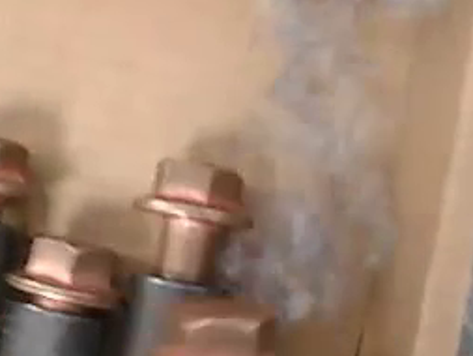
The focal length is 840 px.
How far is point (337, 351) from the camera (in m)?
0.15
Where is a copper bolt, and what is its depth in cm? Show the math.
Location: (197, 199)
Opposite edges: (158, 271), (218, 167)
Apparent size = sqrt((218 - 158)**2 + (271 - 167)**2) = 120 px
Physical size ~ 2.1 cm
Depth = focal length * physical size / apparent size = 840 * 2.1 / 120 = 14.7 cm
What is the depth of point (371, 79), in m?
0.15
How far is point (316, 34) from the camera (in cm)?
15.1
